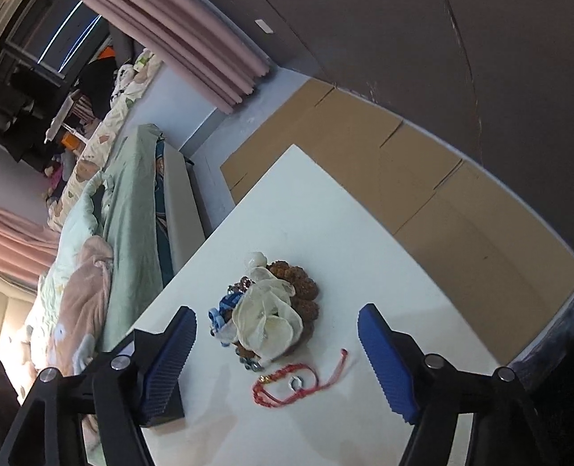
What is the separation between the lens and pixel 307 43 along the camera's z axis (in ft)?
2.840

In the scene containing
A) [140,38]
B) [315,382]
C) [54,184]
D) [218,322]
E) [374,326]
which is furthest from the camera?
[54,184]

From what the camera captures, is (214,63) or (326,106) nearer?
(326,106)

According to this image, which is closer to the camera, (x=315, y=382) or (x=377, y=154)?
(x=315, y=382)

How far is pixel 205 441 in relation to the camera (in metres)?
0.226

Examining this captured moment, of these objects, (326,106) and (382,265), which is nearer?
(382,265)

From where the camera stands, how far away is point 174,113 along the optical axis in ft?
4.915

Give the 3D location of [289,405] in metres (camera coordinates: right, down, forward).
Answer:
(0.003, 0.145, 0.198)

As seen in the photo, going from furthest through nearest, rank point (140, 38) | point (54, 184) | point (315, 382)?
point (54, 184) → point (140, 38) → point (315, 382)

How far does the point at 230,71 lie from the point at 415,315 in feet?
5.147

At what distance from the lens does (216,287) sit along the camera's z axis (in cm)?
31.5

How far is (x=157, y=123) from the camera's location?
1.484 meters

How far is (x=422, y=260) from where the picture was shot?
590 mm

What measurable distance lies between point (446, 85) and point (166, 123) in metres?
1.572

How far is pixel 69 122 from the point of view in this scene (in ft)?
5.398

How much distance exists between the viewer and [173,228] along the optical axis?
0.871 m

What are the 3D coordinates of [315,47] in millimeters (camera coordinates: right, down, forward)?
(115, -696, 858)

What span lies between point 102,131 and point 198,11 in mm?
929

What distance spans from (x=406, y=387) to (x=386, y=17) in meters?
0.634

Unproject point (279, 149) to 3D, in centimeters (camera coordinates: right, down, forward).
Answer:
(-2.8, -35.1, 111.9)

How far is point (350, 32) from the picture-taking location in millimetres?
583

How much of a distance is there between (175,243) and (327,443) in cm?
76.3

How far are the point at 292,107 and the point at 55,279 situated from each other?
51.98 inches
